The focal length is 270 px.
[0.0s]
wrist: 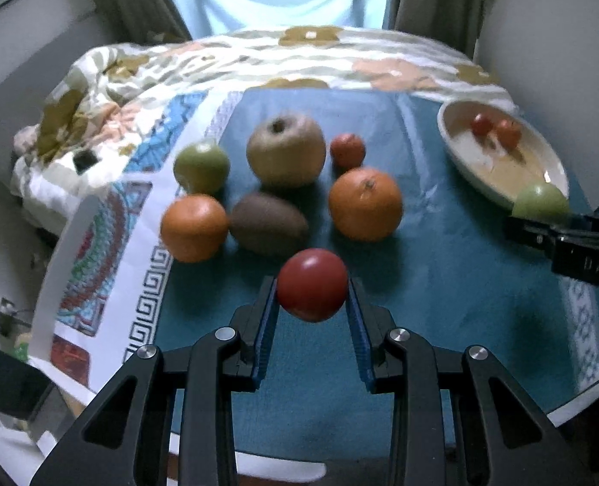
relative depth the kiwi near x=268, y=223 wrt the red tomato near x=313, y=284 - 9.0cm
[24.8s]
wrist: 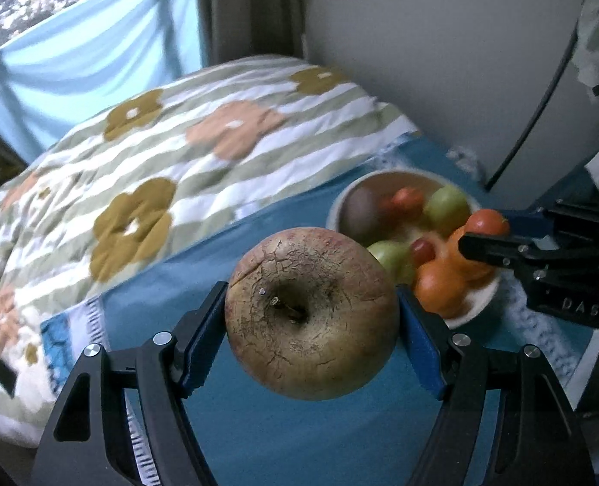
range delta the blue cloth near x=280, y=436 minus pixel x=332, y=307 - 10.1cm
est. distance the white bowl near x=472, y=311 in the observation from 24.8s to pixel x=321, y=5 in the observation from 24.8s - 132.7cm
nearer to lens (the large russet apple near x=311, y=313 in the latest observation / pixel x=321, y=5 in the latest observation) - the large russet apple near x=311, y=313 in the latest observation
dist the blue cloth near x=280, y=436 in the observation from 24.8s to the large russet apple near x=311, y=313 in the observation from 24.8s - 17.8cm
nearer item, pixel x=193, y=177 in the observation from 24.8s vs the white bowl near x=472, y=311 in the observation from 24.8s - the white bowl near x=472, y=311 in the observation from 24.8s
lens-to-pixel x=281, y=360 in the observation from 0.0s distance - 17.7cm
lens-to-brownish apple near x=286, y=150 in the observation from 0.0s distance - 20.1cm
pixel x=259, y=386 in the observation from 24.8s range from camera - 21.2cm
